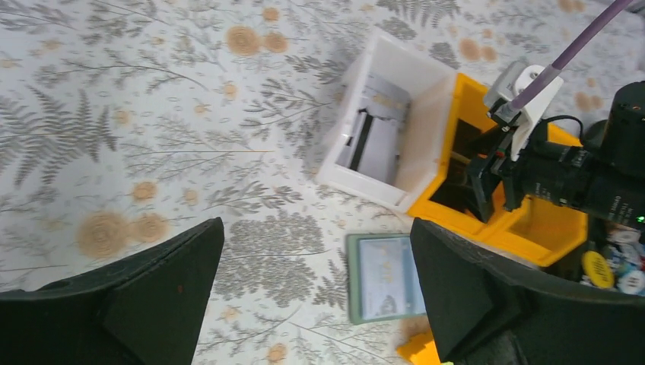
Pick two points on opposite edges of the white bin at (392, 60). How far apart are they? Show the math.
Physical span ≈ 18.3 cm
Edges: (367, 199), (414, 49)
Span in pixels = √((414 - 367)² + (199 - 49)²) = 157 px
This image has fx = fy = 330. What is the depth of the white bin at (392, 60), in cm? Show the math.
Distance = focal length · physical span / span in pixels = 330 · 18.3 / 157 = 38.5 cm
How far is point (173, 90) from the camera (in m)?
0.36
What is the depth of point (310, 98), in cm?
41.3
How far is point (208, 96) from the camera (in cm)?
37.1
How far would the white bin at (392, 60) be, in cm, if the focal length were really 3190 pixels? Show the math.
Distance = focal length · physical span / span in pixels = 3190 · 18.3 / 157 = 371.8 cm
